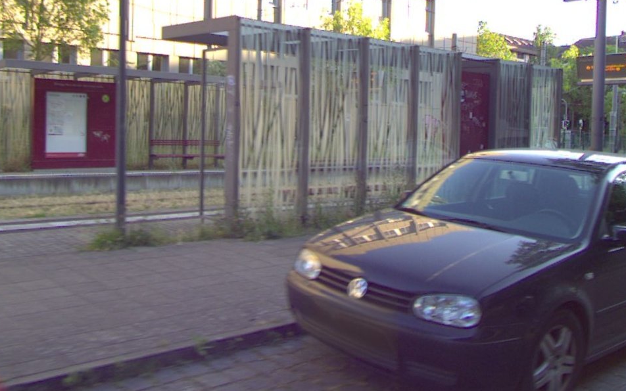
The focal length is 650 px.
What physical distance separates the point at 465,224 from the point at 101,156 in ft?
50.7

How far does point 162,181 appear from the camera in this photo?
17228mm

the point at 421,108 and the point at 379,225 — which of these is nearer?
the point at 379,225

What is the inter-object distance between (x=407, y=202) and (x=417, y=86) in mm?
5706

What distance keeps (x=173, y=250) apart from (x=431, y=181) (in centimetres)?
310

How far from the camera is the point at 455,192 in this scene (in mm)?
4877

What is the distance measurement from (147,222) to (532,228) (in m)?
5.59

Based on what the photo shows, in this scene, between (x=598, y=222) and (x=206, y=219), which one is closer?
(x=598, y=222)

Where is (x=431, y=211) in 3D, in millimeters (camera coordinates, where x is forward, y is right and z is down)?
(4660, 829, 104)

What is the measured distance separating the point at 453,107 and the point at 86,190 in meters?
9.01

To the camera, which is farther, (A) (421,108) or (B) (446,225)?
(A) (421,108)

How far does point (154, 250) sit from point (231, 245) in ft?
2.90

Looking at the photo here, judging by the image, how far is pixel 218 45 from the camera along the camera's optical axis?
833 cm

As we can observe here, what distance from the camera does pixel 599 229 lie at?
4163 millimetres

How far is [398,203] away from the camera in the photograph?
17.0 feet

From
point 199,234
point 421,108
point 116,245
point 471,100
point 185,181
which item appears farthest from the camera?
point 185,181

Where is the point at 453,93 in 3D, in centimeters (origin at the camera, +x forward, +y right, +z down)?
(1142, 243, -171)

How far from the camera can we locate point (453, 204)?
183 inches

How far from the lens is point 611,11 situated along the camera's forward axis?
49.9ft

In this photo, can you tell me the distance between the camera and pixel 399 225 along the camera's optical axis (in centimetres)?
432

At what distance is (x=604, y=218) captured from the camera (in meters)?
4.27

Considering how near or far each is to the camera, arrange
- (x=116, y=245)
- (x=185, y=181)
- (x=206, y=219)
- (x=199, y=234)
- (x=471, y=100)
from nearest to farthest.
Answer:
(x=116, y=245)
(x=199, y=234)
(x=206, y=219)
(x=471, y=100)
(x=185, y=181)

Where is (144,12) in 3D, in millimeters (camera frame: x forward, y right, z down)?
(28518, -7571, -7928)
